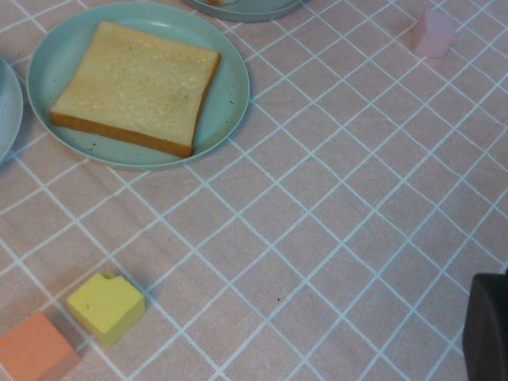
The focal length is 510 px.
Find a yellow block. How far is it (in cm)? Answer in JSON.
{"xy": [106, 308], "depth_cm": 35.1}
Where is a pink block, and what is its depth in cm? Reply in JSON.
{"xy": [434, 34], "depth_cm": 62.4}
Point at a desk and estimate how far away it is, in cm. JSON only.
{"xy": [336, 199], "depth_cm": 50.9}
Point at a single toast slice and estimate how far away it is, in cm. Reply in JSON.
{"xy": [135, 88], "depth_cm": 46.5}
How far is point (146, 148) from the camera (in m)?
0.472
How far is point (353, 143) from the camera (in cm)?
55.9
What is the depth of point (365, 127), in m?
0.578
